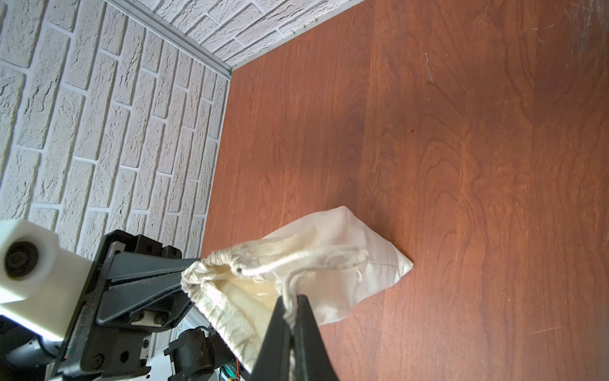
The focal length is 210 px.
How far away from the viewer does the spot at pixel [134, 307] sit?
0.144 metres
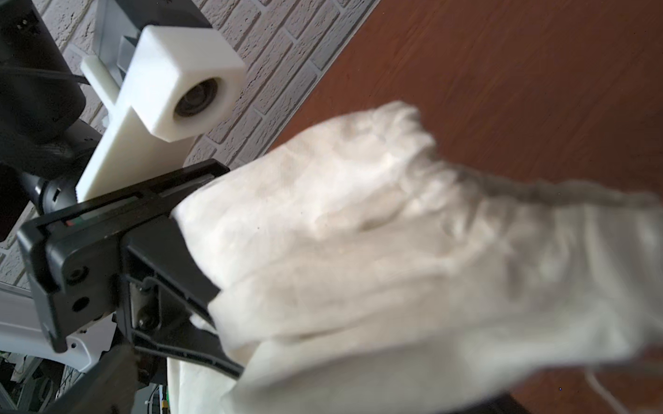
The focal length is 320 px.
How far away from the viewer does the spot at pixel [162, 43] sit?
0.085 metres
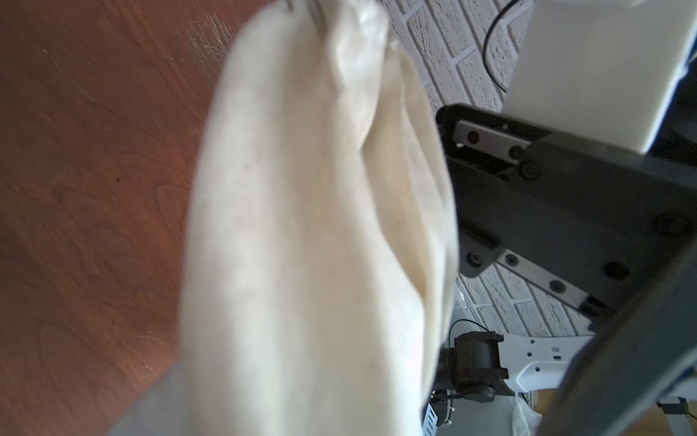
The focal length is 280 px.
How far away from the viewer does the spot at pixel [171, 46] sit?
0.336 metres
